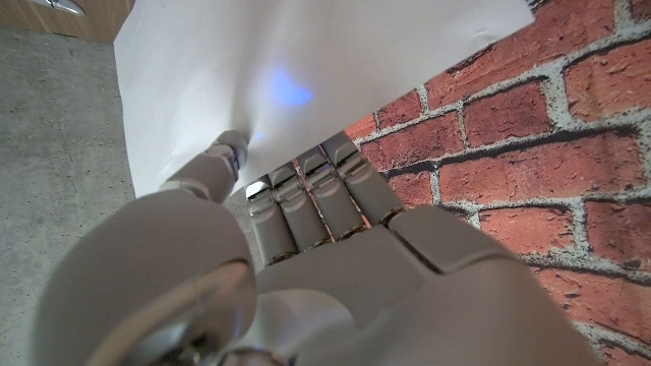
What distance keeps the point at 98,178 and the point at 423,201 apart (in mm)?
818

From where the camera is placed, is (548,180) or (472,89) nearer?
(548,180)

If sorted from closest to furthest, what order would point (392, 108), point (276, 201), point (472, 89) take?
point (276, 201) < point (472, 89) < point (392, 108)

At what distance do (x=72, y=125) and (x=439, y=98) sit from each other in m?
0.873

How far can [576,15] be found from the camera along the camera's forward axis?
0.722 ft

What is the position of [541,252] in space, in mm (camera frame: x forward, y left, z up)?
(273, -266, -71)

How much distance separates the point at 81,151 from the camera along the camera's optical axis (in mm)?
607

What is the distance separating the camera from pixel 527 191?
0.273 m

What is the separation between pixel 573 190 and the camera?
0.244 m

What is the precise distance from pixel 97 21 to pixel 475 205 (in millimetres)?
930

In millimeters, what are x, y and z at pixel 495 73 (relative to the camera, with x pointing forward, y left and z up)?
(281, -218, 130)

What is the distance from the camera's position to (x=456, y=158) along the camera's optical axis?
13.11 inches

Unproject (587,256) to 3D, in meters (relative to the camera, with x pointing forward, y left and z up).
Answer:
(0.243, -0.286, -0.067)

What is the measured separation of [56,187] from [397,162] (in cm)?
82.7

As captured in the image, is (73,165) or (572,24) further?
(73,165)

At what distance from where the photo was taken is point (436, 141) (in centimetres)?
35.3

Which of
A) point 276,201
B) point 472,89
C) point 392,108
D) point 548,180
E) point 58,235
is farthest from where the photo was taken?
point 58,235

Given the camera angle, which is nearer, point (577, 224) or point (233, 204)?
point (577, 224)

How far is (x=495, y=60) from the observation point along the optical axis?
10.99 inches

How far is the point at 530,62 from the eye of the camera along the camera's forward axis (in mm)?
253

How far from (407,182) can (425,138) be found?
75 millimetres

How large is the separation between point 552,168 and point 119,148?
0.932 meters

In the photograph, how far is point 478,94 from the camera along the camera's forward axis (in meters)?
0.300
